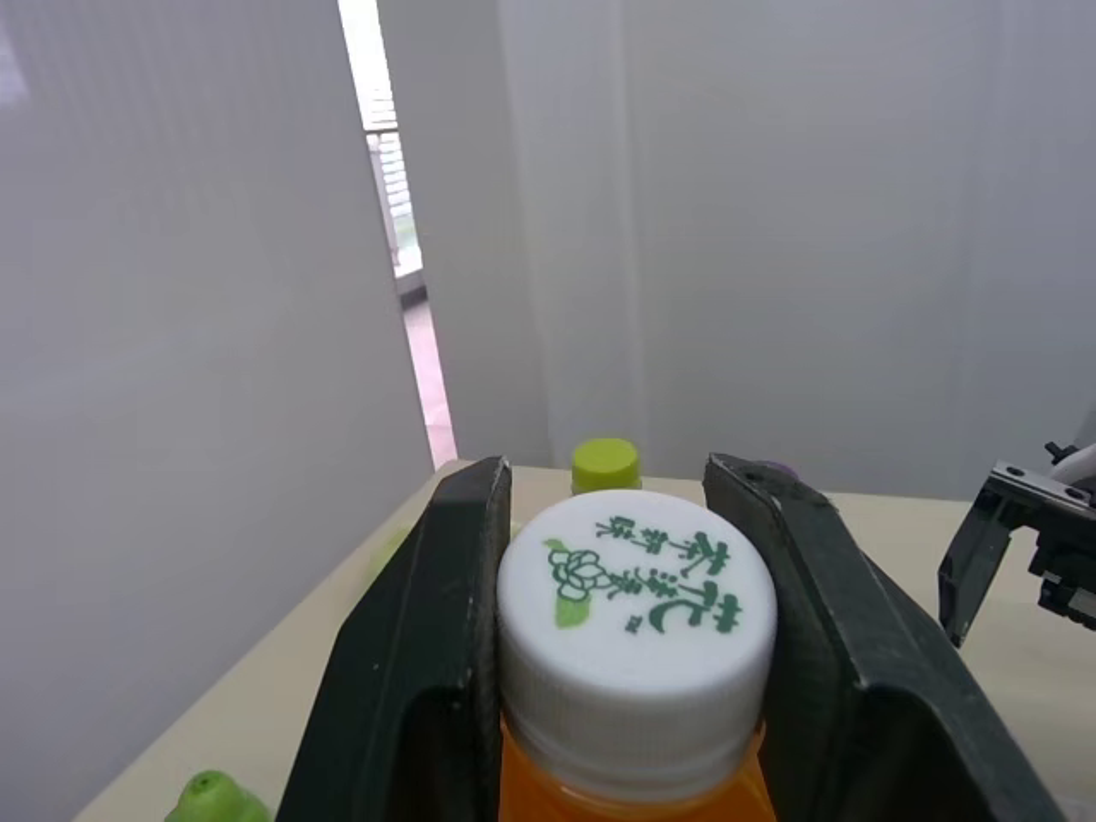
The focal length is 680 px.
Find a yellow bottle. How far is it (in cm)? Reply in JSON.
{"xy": [637, 600], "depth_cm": 7.1}
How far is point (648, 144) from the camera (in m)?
0.91
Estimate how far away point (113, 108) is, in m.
0.61
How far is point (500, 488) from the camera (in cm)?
8.6
